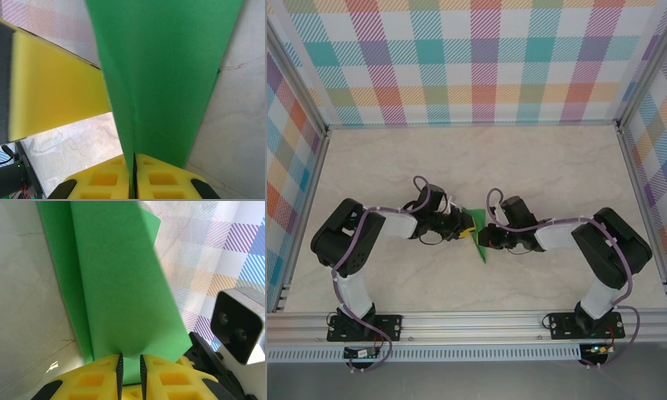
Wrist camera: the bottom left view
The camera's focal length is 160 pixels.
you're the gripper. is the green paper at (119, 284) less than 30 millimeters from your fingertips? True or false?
False
